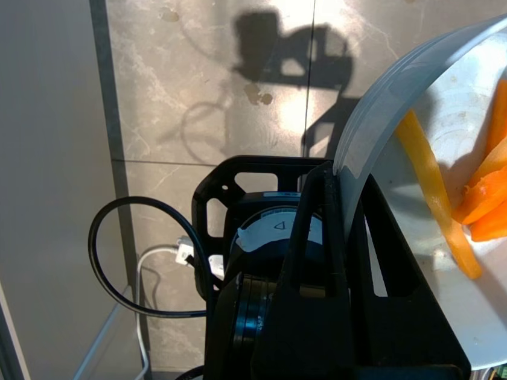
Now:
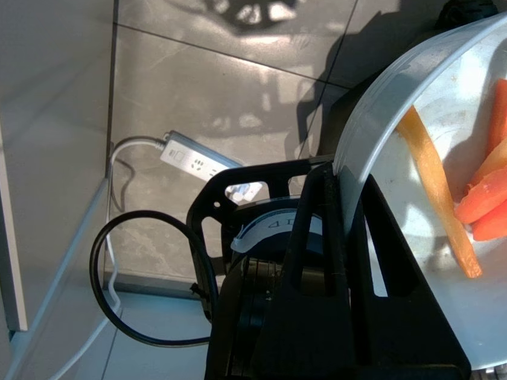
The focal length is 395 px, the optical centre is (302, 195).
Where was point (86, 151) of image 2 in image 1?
[101, 267]
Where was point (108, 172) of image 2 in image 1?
[133, 280]
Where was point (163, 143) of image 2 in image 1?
[177, 247]
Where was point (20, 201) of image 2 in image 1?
[27, 318]
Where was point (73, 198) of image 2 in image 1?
[90, 307]
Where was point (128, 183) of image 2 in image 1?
[157, 286]
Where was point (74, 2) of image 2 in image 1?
[69, 163]
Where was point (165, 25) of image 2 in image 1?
[160, 155]
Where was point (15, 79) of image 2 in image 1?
[12, 232]
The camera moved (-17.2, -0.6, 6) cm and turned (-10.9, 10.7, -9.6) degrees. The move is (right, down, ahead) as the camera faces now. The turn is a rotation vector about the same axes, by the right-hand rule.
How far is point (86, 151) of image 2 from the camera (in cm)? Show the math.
In image 1: (101, 267)
Lens distortion: small
Without the rotation = (101, 267) rotated by (10.9, -10.7, 9.6) degrees = (-4, 150)
Parallax in x = -4 - 86 = -90 px
Pixels from centre = -4 - 302 = -306 px
Depth = (focal length * move right - pixels from centre * move ahead) / parallax = (395 * (-17.2) - (-306) * 6) / (-90) = (-6794 - (-1836)) / (-90) = -4958 / (-90) = 55.1 cm
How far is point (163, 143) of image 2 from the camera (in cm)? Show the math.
In image 1: (177, 247)
Lens distortion: small
Without the rotation = (177, 247) rotated by (10.9, -10.7, 9.6) degrees = (89, 143)
Parallax in x = 89 - 163 = -74 px
Pixels from centre = 89 - 302 = -213 px
Depth = (focal length * move right - pixels from centre * move ahead) / parallax = (395 * (-17.2) - (-213) * 6) / (-74) = (-6794 - (-1278)) / (-74) = -5516 / (-74) = 74.5 cm
